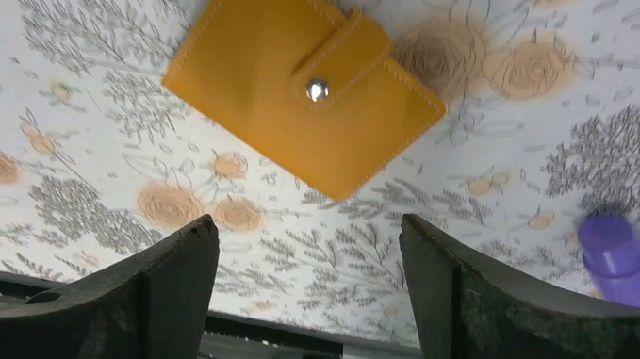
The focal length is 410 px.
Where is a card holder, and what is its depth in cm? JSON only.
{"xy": [283, 67], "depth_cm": 16.4}
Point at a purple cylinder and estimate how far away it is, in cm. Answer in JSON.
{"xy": [616, 257], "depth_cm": 20.8}
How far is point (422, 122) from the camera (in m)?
0.178
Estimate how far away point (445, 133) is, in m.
0.198
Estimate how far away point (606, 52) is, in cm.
16.7
